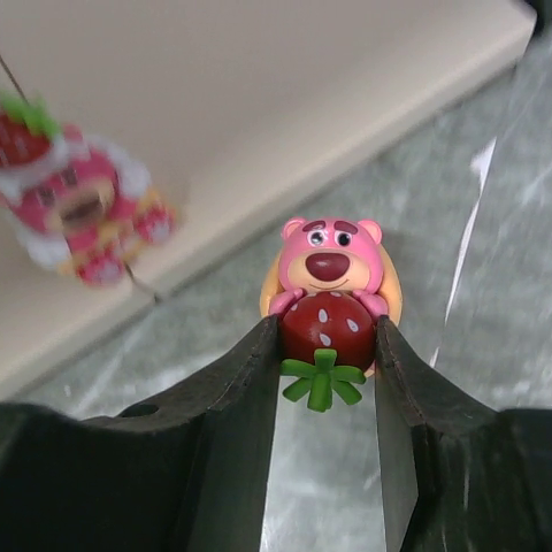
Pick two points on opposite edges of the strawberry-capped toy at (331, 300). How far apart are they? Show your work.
Physical size ~ 6.3 cm
Endpoints: (331, 217), (331, 406)
Apparent size = 406 - 217 = 189 px
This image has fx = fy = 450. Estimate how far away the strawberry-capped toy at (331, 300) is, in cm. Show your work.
Distance from the camera = focal length * physical size / apparent size = 450 * 6.3 / 189 = 15.0 cm
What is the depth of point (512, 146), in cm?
23.8
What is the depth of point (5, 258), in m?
0.197
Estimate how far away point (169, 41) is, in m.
0.227
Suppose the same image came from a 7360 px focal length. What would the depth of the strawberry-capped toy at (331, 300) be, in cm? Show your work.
Distance from the camera = focal length * physical size / apparent size = 7360 * 6.3 / 189 = 245.3 cm
